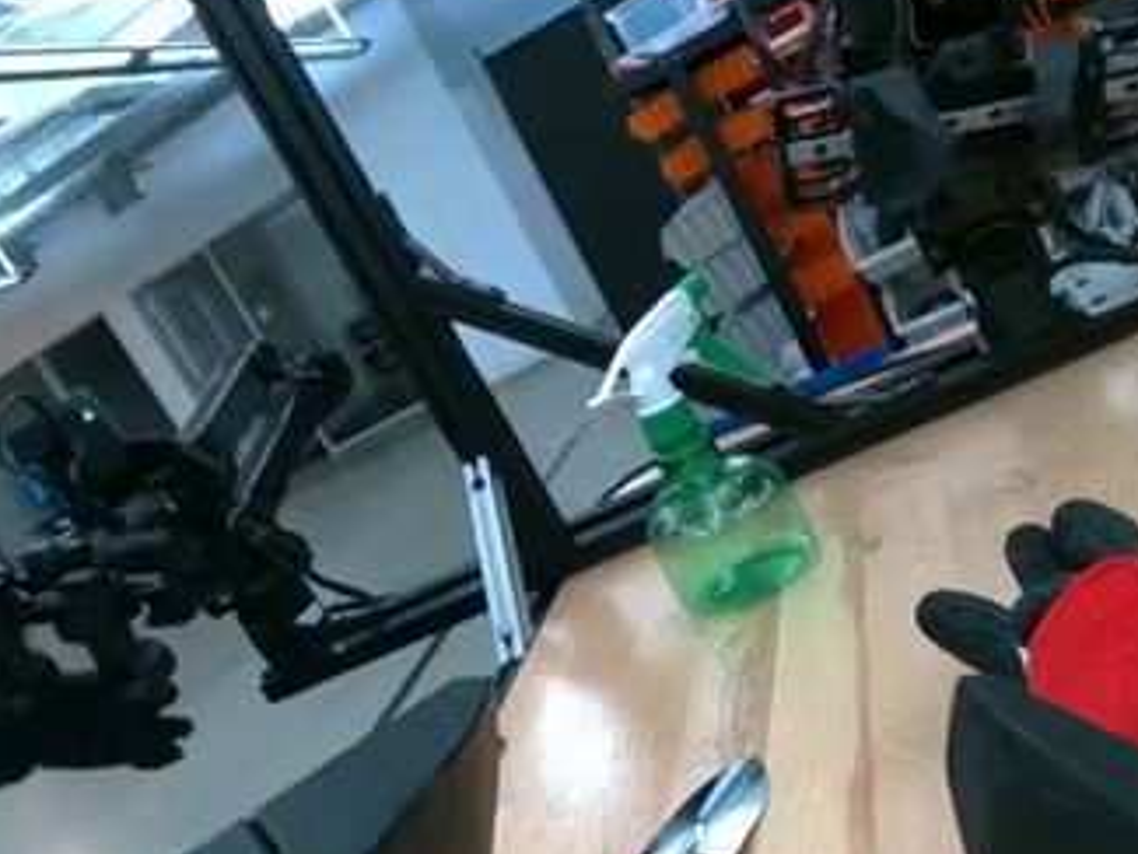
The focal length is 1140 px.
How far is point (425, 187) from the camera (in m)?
4.896
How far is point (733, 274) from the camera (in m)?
2.892
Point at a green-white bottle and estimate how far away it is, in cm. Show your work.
Position in the image: (730, 533)
Endpoints: (647, 317), (762, 599)
Apparent size = sqrt((762 - 647)^2 + (599 - 317)^2) = 305 px
True size ≈ 16.6 cm
Distance from the camera = focal length * true size / apparent size = 1140 * 16.6 / 305 = 62.0 cm
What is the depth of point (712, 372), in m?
0.746
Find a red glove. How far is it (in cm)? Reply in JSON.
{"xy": [1111, 614], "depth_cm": 33.2}
